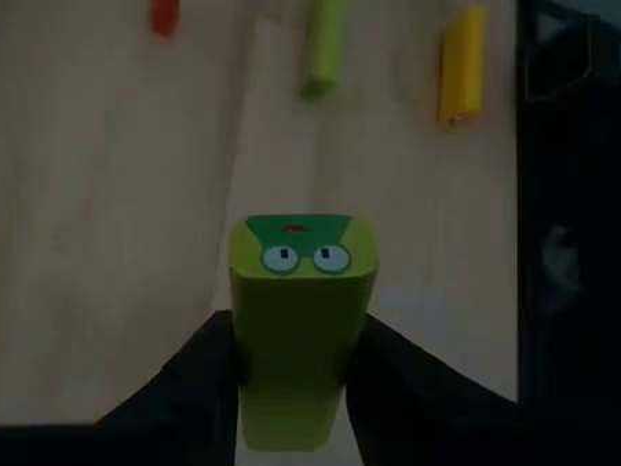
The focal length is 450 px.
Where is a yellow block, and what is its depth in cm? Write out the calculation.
Pixel: (463, 36)
Edge pixels: (442, 66), (482, 68)
Apparent size = √((482 - 442)² + (68 - 66)²) = 40 px
Actual size ≈ 2.4 cm
Distance from the camera = focal length · actual size / apparent size = 450 · 2.4 / 40 = 27.0 cm
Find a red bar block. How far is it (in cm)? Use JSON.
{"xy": [167, 28], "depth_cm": 25.0}
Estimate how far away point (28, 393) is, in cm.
20.3
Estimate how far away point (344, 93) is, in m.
0.274
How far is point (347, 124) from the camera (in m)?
0.271
